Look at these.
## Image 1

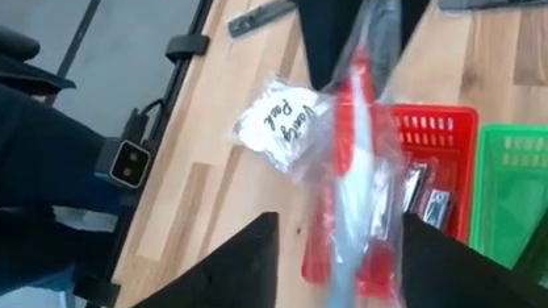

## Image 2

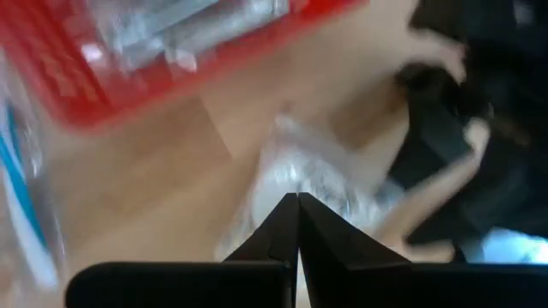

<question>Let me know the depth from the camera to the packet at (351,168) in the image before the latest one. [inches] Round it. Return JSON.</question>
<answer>{"estimate_in": 4}</answer>
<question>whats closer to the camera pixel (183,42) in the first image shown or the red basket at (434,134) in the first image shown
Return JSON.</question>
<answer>{"estimate": "red basket at (434,134) in the first image shown"}</answer>
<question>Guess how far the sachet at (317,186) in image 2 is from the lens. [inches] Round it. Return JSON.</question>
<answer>{"estimate_in": 8}</answer>
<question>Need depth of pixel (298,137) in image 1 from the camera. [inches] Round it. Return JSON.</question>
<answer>{"estimate_in": 16}</answer>
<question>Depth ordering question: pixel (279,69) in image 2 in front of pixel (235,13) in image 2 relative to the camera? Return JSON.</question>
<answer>{"estimate": false}</answer>
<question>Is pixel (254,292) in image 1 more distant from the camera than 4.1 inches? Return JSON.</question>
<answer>{"estimate": false}</answer>
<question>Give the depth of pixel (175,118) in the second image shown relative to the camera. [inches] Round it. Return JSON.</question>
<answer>{"estimate_in": 6}</answer>
